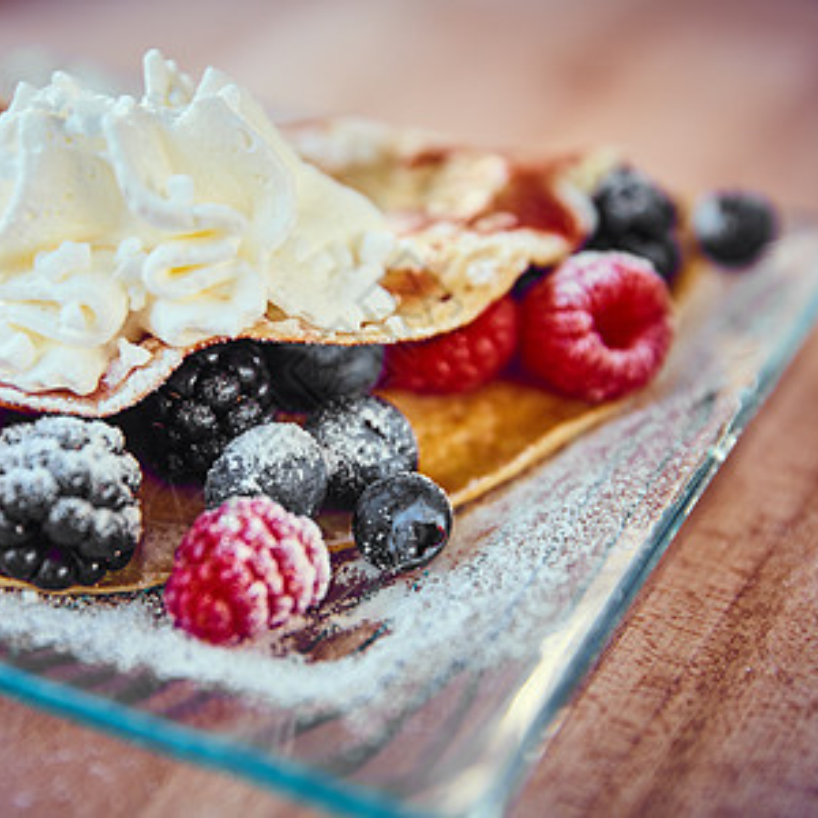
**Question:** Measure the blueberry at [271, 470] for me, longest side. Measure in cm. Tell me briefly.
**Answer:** close to 1.4 cm

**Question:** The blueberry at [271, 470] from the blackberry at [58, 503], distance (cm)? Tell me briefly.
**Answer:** That's roughly 2.6 cm.

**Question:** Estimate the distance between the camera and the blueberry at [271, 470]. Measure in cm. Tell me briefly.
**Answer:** Somewhere near 19.9 cm.

